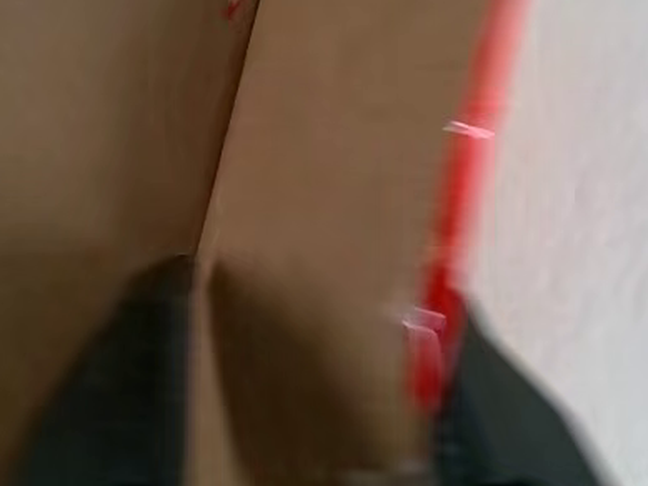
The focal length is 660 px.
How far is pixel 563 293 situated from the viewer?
10.9cm

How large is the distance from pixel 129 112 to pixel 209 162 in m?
0.015

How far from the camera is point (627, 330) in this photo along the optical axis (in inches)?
4.27

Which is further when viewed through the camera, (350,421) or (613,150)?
(613,150)

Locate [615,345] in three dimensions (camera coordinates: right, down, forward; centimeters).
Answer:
(4.4, 1.6, 10.9)

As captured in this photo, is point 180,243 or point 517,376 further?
point 180,243

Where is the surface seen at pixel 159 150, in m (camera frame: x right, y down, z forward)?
(-0.026, -0.015, 0.101)

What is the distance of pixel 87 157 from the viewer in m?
0.098

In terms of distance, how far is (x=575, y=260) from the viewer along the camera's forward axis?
10.9 centimetres

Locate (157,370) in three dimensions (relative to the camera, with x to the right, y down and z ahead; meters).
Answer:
(-0.017, 0.013, 0.065)

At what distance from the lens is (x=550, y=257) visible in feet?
0.357

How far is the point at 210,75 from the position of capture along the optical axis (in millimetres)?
103

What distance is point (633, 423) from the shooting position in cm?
10.9

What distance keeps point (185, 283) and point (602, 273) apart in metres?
0.065

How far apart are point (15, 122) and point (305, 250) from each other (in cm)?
4.9

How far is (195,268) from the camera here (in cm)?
9.8

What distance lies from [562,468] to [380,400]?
1.8 cm

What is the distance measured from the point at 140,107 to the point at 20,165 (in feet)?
0.066

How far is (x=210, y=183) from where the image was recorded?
10.5 cm
